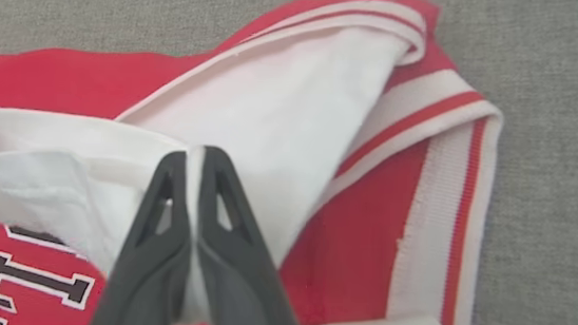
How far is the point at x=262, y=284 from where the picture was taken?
The distance between the camera and the point at x=262, y=284 comes out to 0.070 m.
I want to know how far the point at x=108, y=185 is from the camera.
The distance from the camera to the point at x=108, y=185 is 0.103 m.
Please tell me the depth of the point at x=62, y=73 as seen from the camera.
Measured from the camera, the point at x=62, y=73 is 0.210 m away.
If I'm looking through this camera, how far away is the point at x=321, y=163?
The point at x=321, y=163 lies at roughly 0.120 m from the camera.
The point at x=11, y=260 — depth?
By my estimate, the point at x=11, y=260 is 0.213 m from the camera.
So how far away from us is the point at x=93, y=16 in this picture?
The estimated depth of the point at x=93, y=16 from the camera is 0.237 m.
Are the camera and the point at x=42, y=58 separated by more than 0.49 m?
no
